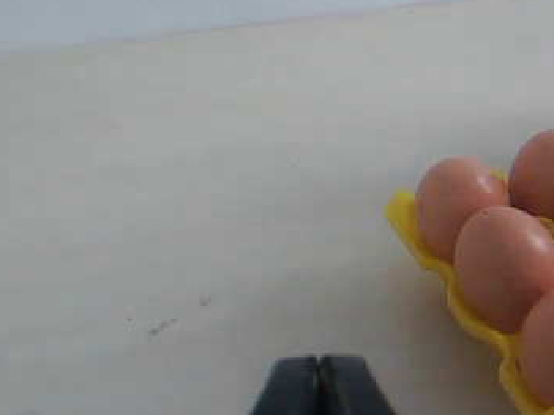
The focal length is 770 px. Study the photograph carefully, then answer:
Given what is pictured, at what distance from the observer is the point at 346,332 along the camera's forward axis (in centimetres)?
35.8

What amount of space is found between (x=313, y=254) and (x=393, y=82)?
0.21 meters

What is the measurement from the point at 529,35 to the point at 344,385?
0.58 meters

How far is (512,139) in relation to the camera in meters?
0.49

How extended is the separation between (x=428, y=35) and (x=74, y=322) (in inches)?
15.59

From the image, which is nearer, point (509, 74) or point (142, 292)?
point (142, 292)

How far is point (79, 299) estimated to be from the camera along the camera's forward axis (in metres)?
0.39

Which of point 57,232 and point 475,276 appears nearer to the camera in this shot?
point 475,276

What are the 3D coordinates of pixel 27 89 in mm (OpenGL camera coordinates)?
(-189, 90, -601)

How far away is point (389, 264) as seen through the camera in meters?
0.39

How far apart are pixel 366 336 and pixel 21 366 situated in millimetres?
156

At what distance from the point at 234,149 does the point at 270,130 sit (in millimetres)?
33

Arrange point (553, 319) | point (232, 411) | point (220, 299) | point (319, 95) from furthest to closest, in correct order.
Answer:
1. point (319, 95)
2. point (220, 299)
3. point (232, 411)
4. point (553, 319)

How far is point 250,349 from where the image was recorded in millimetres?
354

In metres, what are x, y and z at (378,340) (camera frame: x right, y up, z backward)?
(0.046, -0.060, -0.352)

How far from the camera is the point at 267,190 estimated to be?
46.2 centimetres

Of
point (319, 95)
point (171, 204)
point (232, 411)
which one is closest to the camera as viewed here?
point (232, 411)

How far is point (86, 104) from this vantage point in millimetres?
574

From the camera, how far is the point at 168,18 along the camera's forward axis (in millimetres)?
662

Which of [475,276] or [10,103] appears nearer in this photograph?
[475,276]

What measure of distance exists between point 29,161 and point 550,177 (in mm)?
330

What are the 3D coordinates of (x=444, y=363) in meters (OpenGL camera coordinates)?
(0.073, -0.068, -0.337)

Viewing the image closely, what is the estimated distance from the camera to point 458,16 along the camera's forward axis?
0.67 meters
